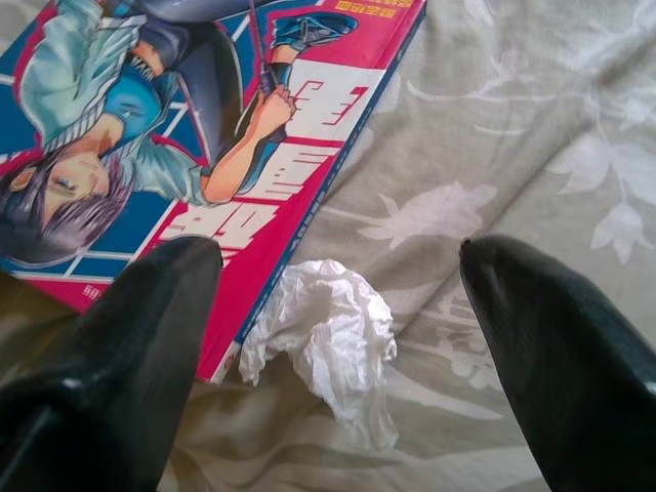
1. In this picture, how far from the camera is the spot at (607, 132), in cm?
21.1 cm
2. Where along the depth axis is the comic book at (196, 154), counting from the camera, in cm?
17.2 cm
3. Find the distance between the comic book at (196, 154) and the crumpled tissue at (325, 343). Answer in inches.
3.8 in
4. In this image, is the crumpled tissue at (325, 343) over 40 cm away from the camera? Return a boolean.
False
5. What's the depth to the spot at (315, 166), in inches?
7.0 in
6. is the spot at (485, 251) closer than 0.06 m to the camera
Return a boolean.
False
